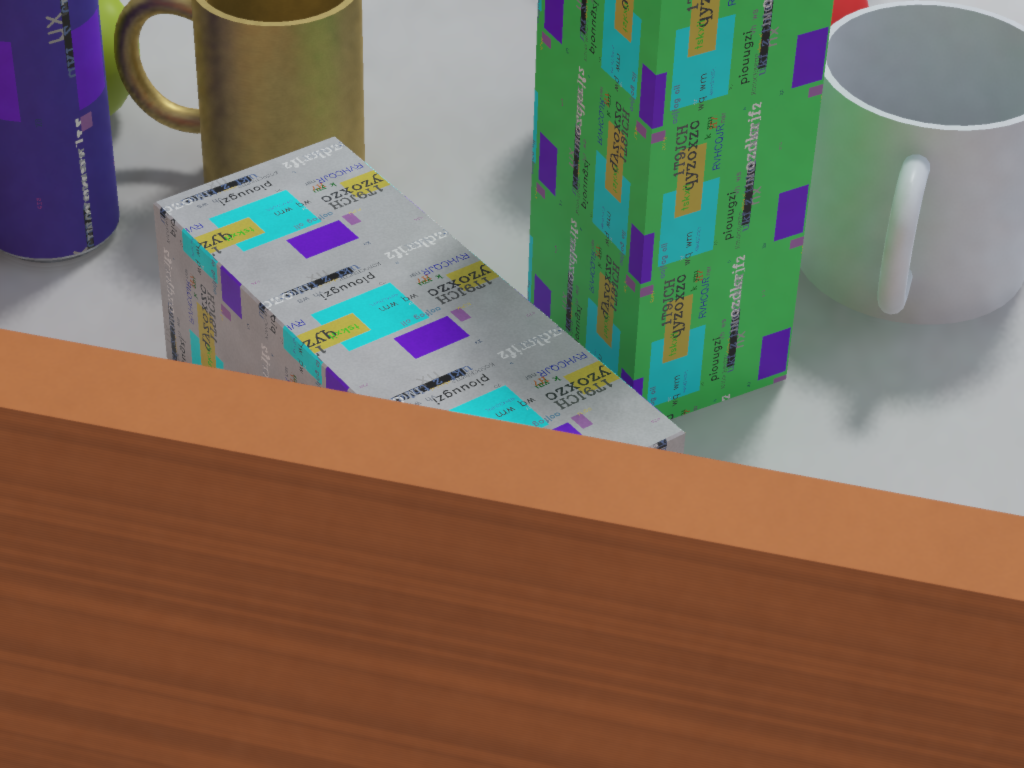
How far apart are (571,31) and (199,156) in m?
0.237

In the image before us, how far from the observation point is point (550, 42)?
80.4 cm

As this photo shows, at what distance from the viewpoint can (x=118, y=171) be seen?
0.960 m

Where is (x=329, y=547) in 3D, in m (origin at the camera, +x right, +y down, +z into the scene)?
(-0.031, 0.028, 0.402)

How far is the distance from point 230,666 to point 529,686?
0.186 feet

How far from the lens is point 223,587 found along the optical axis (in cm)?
41.5

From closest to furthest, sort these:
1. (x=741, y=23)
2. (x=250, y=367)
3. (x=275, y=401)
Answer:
(x=275, y=401) → (x=741, y=23) → (x=250, y=367)

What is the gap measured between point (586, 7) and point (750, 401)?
0.545 feet

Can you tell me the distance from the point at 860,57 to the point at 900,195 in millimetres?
102

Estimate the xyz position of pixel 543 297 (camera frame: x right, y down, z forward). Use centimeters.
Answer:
(1.2, -3.2, 87.0)

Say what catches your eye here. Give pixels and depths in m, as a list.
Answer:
- mug [257, 76]: 0.890 m

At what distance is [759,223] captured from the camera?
80.9 cm

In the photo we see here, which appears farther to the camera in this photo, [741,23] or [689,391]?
[689,391]

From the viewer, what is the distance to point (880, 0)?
42.60 inches

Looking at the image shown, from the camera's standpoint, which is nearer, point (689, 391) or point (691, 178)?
point (691, 178)

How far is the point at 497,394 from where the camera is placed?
0.745 m

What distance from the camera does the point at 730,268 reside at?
2.673ft

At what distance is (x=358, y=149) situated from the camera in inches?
36.86
